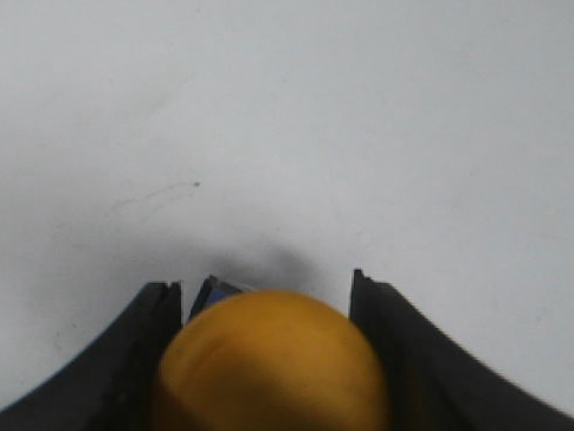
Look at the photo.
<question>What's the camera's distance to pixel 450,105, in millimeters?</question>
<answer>It's about 181 mm away.</answer>
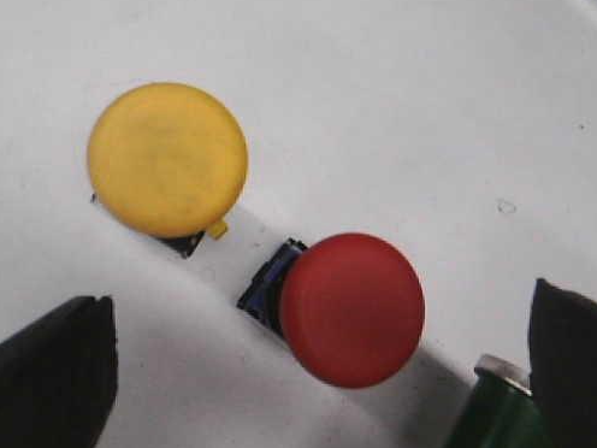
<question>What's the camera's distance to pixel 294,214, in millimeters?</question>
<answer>It's about 229 mm away.</answer>
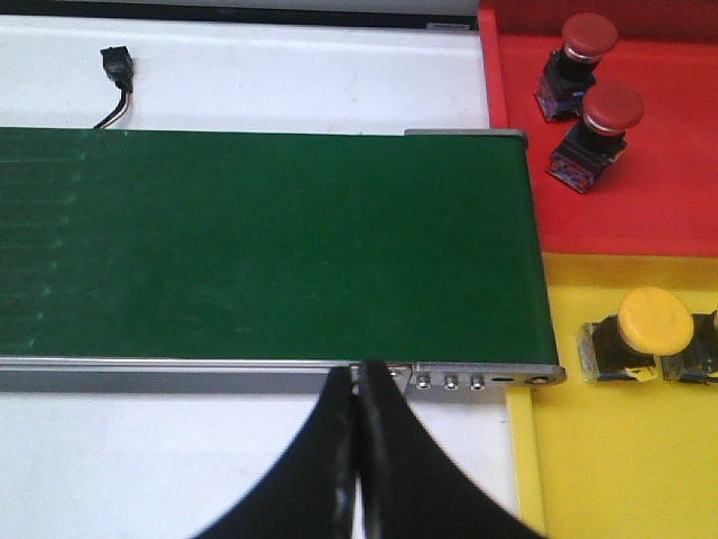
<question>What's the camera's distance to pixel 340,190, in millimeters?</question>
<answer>It's about 332 mm away.</answer>
